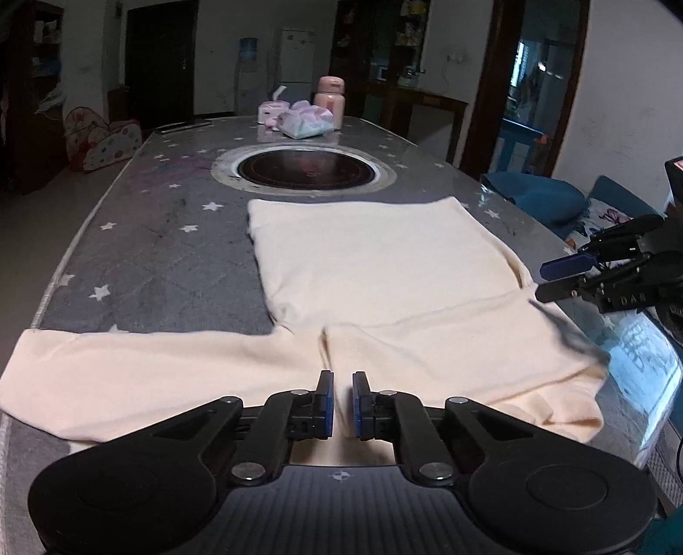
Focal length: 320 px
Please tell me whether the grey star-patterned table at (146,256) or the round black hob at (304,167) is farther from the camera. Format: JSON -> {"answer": "round black hob"}
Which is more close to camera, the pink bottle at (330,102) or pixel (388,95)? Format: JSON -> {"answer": "pink bottle at (330,102)"}
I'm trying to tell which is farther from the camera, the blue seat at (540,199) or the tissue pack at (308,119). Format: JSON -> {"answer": "blue seat"}
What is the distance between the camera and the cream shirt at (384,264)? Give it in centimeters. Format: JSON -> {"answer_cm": 29.4}
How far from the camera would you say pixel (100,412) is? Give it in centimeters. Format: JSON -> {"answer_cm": 13.9}
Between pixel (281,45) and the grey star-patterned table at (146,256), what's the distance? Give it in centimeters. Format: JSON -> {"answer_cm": 446.0}
